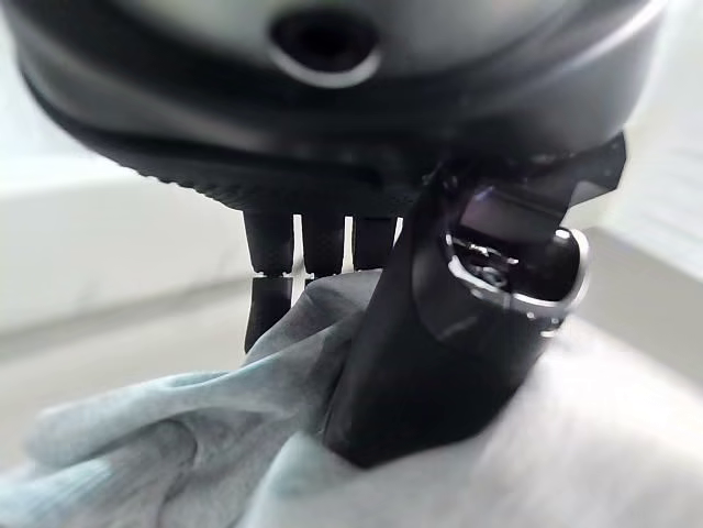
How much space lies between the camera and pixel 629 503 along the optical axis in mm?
66

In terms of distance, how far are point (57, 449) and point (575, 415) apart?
0.127 m

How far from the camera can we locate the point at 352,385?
0.083 m

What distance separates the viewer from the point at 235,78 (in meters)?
0.051

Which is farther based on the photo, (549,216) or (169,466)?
(169,466)

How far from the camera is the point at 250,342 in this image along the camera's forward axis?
14.5 centimetres

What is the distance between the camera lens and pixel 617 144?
59mm

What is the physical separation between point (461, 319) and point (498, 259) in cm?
1.4

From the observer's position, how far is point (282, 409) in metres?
0.092

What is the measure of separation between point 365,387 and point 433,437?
0.82 inches

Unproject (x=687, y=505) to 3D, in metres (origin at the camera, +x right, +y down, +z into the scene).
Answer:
(0.065, 0.046, 0.066)

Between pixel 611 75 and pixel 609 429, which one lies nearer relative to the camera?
pixel 611 75

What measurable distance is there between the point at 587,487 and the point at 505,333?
1.44 inches

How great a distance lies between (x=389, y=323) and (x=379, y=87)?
45mm

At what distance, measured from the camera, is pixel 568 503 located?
0.066 m

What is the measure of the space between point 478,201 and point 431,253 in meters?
0.013

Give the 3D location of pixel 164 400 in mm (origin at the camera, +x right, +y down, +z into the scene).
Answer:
(-53, 32, 88)

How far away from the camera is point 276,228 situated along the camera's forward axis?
0.132 m

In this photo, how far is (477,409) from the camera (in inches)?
2.98

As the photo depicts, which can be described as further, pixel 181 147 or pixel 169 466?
pixel 169 466

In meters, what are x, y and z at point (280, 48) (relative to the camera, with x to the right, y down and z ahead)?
(-0.012, -0.033, 0.048)
